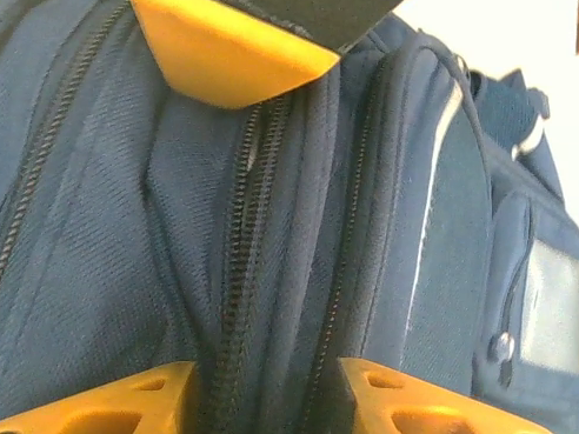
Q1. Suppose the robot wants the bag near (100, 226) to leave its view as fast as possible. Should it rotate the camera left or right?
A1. right

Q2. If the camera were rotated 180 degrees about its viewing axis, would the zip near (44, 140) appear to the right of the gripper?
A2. yes

